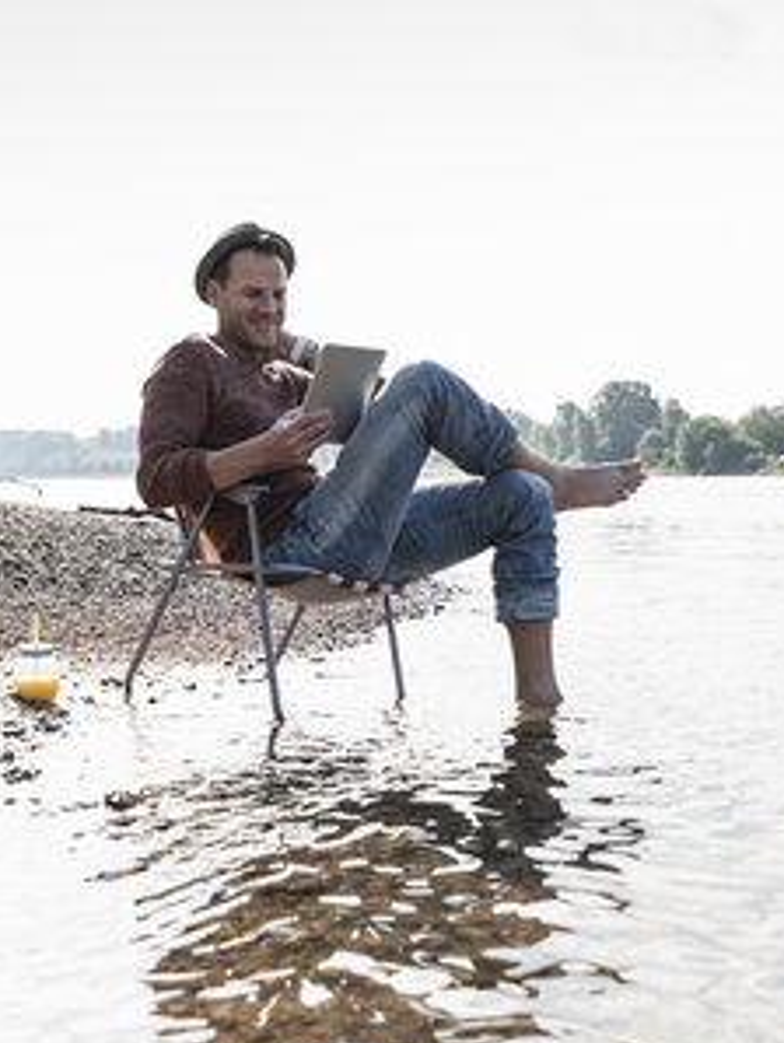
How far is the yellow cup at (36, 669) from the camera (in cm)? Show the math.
Opposite edges: (36, 641), (36, 704)
Real size ~ 31.5 cm
Apparent size = 704 - 641 = 63 px
Focal length ~ 1250 px
Distance = focal length * real size / apparent size = 1250 * 31.5 / 63 = 625.0 cm
